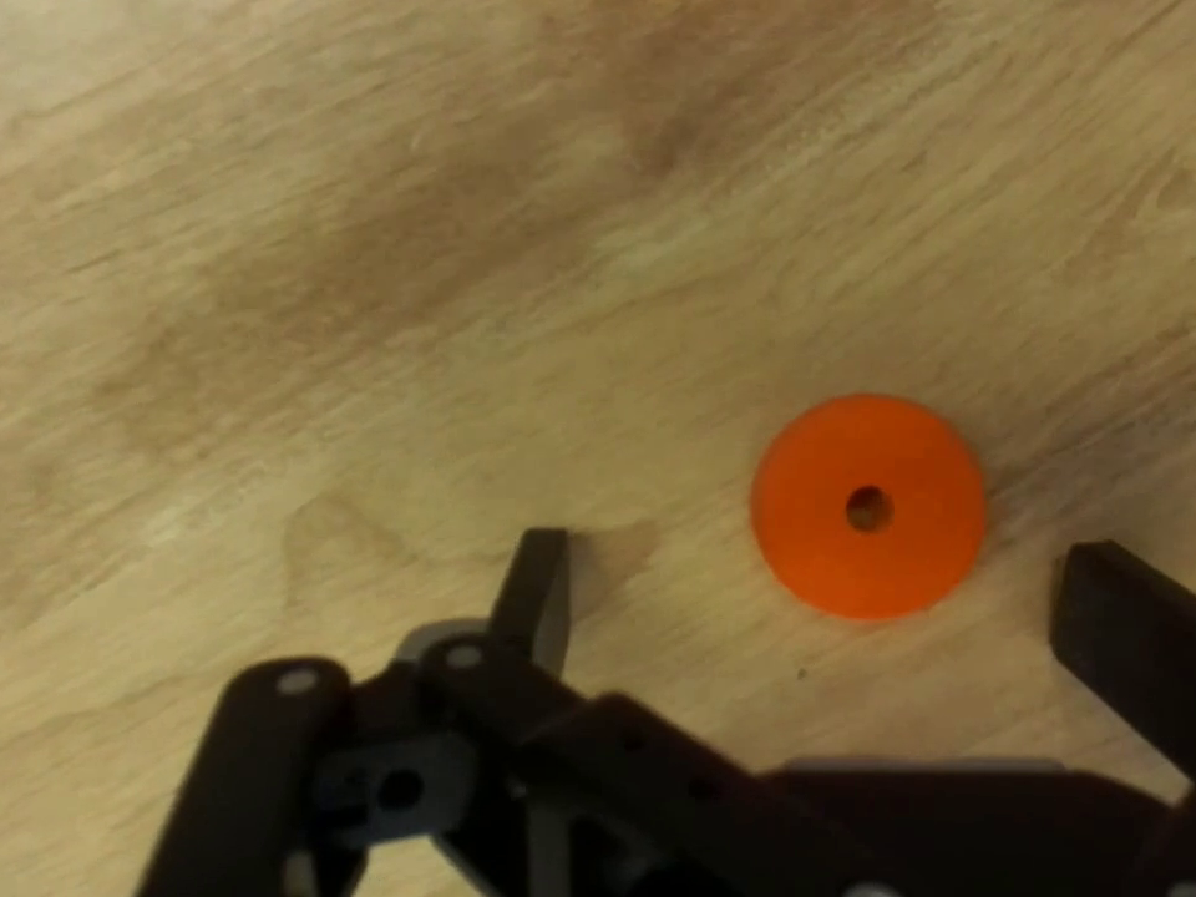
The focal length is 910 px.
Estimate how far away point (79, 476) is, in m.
0.161
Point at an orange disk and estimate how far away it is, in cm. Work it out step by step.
Location: (870, 481)
Opposite edges: (751, 507), (984, 507)
Apparent size = 984 − 751 = 233 px
Physical size ≈ 3.7 cm
Distance from the camera = focal length × physical size ÷ apparent size = 910 × 3.7 ÷ 233 = 14.5 cm
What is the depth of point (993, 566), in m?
0.156
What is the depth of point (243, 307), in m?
0.158
